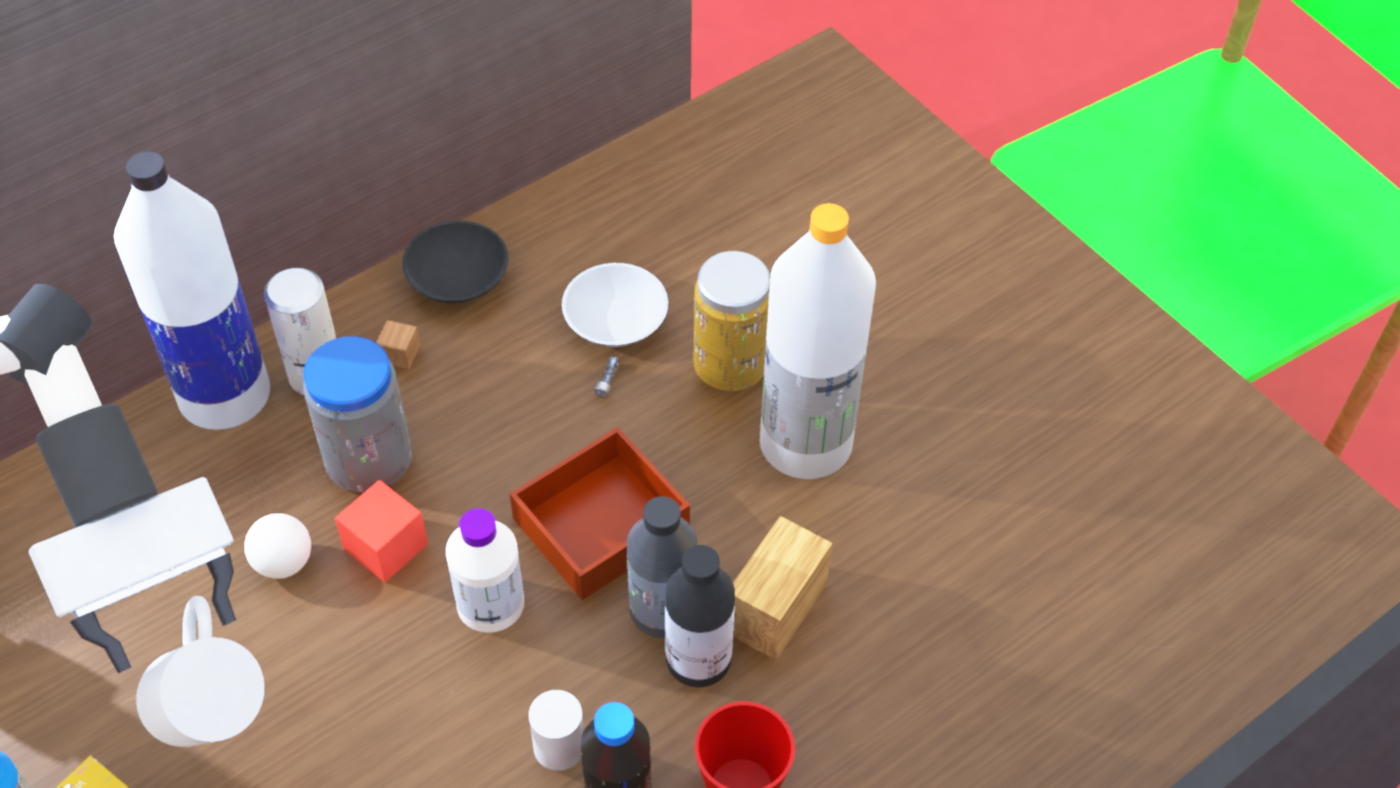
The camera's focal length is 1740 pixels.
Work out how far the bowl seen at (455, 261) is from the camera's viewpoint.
5.8 feet.
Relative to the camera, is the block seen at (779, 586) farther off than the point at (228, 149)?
Nope.
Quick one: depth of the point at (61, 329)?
4.3 feet.
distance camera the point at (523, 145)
7.3 feet.
